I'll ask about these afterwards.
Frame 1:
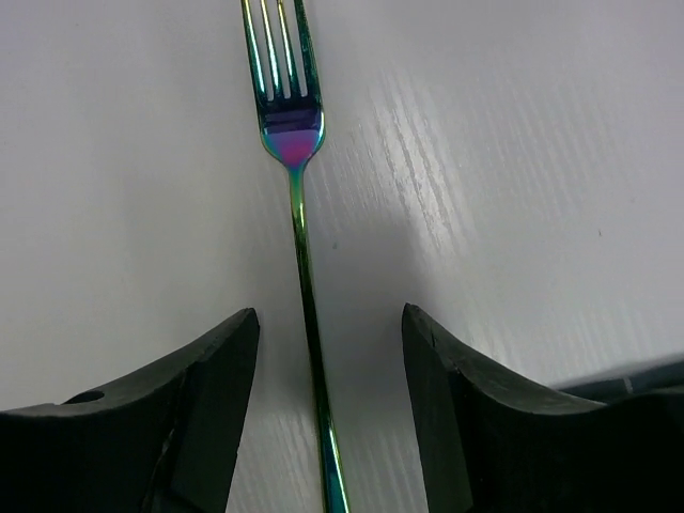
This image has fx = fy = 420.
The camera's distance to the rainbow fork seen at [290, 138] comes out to 145 mm.
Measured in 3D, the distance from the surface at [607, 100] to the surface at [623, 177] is 26 mm.
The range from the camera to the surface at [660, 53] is 135 mm.
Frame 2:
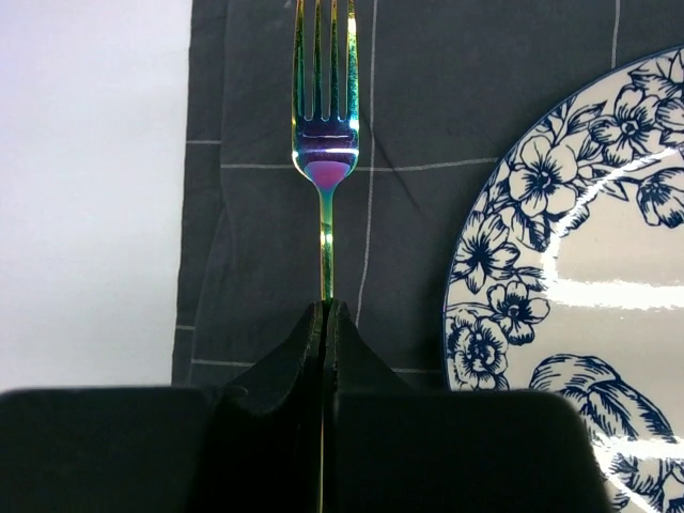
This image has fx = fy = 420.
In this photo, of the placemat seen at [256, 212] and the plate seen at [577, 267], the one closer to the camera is the plate.
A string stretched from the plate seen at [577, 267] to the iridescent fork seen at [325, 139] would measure 108 mm.
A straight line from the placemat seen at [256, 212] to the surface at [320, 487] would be 133 mm long.
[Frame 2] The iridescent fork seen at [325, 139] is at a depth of 154 mm.
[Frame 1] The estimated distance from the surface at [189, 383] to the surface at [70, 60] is 145 mm.
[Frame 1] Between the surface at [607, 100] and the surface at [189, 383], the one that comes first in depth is the surface at [189, 383].
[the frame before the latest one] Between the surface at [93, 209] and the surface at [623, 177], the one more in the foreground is the surface at [623, 177].
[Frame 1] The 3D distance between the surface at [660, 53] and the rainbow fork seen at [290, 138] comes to 124 mm.
